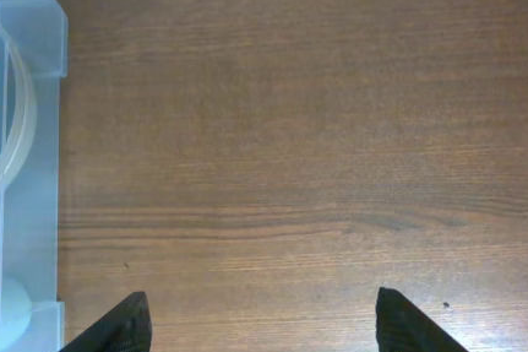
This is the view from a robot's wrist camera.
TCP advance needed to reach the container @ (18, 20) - 241 millimeters
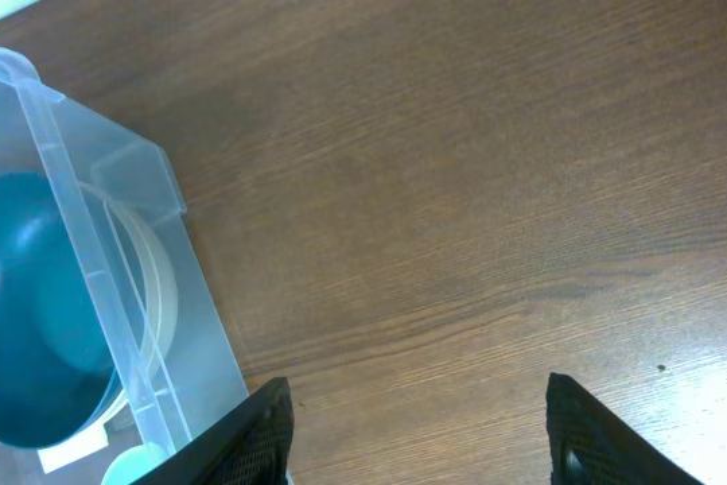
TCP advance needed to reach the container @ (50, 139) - 185 millimeters
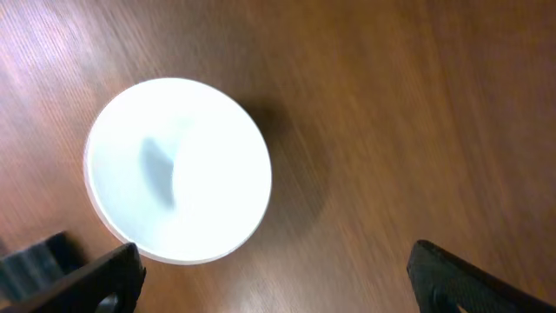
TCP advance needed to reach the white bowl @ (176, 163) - 126 millimeters
